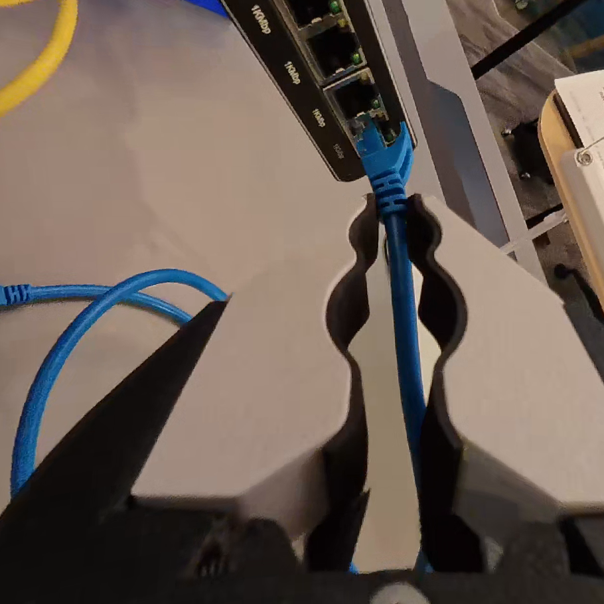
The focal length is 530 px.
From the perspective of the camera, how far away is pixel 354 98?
0.127 meters

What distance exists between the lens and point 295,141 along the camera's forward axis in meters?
0.431

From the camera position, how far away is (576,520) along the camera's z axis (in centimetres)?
6.0

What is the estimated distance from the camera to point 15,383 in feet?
0.871

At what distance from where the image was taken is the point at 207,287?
317 mm

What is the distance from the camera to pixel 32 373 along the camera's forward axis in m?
0.270

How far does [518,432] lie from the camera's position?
0.069 metres

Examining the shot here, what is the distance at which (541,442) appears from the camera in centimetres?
6.8

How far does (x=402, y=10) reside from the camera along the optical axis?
0.642 m
